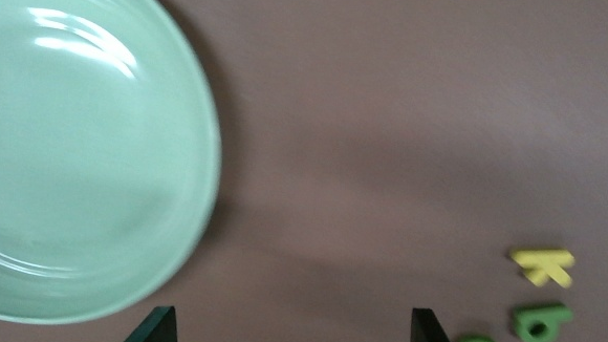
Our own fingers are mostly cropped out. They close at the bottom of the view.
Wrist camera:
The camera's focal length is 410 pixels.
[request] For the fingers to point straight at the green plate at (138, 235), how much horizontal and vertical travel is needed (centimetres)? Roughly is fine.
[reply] 9 left; 2 up
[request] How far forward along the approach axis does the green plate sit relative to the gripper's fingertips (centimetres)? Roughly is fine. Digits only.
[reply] 7
